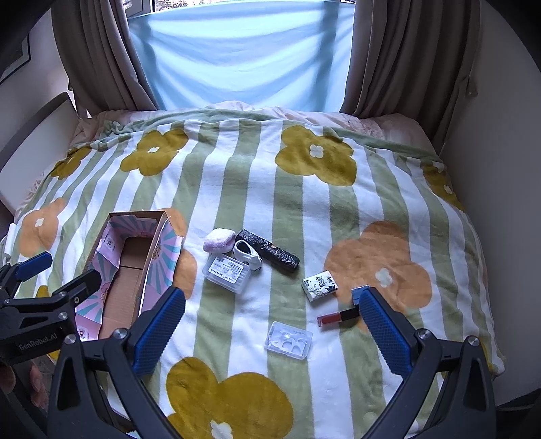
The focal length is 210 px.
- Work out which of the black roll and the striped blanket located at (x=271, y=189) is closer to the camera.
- The black roll
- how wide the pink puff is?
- 6.4 centimetres
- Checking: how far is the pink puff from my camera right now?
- 40.2 centimetres
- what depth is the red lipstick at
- 36.0 centimetres
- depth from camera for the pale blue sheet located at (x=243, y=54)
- 71.3 centimetres
